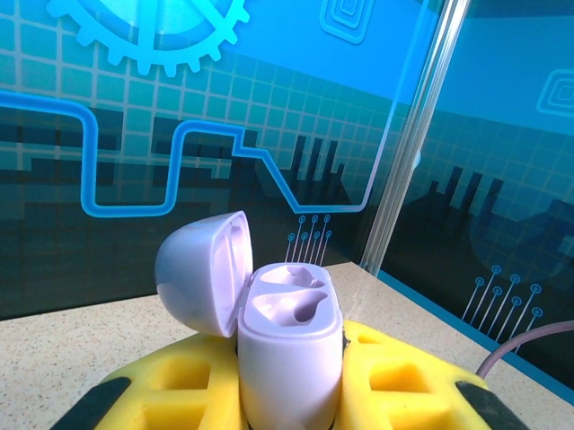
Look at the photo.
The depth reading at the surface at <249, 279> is 89 mm.
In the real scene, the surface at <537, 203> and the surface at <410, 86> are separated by 355 mm, point to point.
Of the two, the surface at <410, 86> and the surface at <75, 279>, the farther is the surface at <410, 86>.
